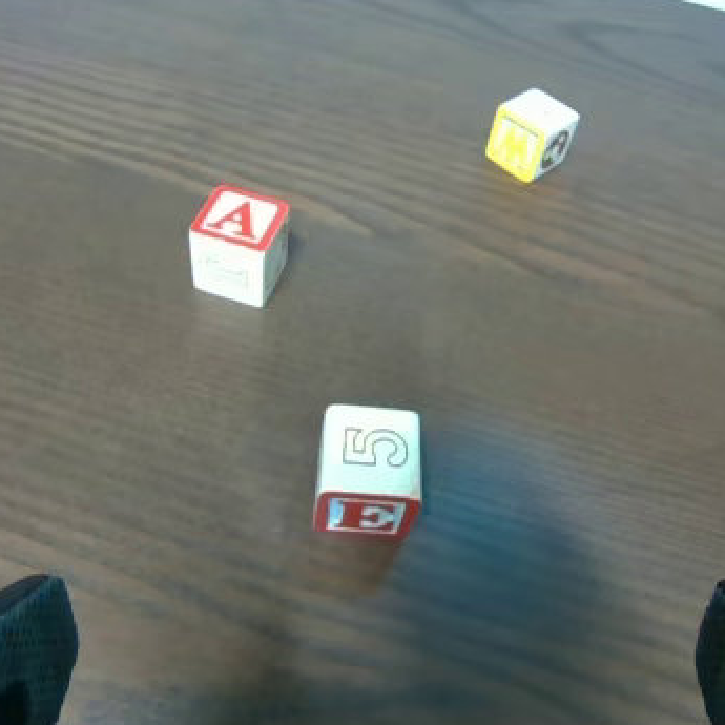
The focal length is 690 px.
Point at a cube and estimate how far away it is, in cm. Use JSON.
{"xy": [238, 232], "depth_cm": 25.1}
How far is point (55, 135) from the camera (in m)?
0.316
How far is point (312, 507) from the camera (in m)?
0.225
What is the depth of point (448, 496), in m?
0.234
